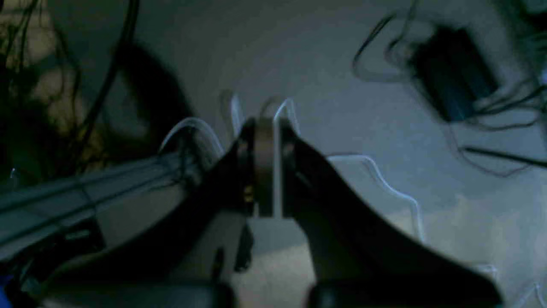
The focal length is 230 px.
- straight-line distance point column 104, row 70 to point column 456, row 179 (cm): 50.7
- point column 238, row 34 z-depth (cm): 31.5
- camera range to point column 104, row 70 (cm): 32.7
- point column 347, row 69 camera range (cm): 31.2
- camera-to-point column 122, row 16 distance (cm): 31.9
